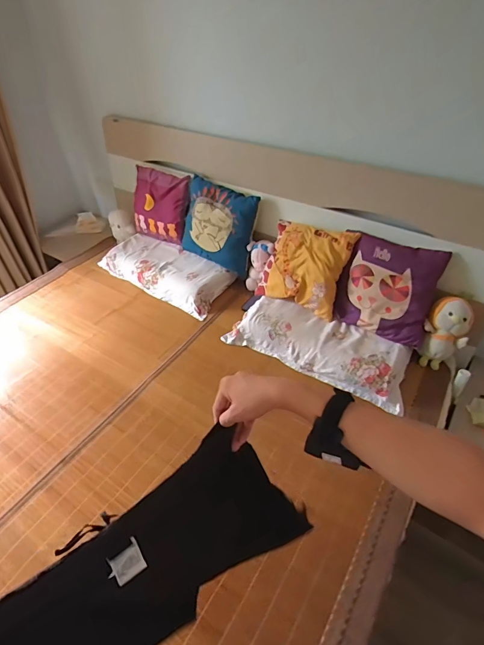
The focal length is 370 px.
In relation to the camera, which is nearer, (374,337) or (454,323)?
(454,323)

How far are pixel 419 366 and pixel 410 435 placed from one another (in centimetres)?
104.3

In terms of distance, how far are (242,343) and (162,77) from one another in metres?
1.218

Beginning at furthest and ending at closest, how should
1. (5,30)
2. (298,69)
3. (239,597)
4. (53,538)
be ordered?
(5,30)
(298,69)
(53,538)
(239,597)

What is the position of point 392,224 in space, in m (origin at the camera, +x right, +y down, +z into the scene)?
(0.532, -0.347, 1.312)

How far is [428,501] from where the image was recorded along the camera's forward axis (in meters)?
0.366

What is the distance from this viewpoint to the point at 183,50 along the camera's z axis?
149.3cm

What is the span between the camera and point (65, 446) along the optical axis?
1125 mm

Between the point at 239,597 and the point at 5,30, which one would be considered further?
the point at 5,30

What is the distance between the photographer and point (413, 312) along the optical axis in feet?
4.066

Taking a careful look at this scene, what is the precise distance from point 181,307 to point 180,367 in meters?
0.342

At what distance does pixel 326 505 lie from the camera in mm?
976

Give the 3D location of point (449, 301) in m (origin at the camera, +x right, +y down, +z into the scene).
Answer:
(0.685, -0.070, 1.225)

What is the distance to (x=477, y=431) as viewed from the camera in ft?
3.817

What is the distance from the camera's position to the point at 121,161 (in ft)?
6.452

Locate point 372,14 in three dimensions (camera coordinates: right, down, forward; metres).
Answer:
(0.377, -0.888, 1.070)

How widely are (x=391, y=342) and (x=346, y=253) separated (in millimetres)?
358

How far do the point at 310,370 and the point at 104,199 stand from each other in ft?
5.268

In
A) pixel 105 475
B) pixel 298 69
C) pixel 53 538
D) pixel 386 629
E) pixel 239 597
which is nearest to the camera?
pixel 239 597

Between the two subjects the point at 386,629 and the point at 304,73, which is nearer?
the point at 386,629

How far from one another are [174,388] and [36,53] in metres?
1.738

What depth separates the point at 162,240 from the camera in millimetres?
1794

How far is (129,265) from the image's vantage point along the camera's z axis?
1746 millimetres
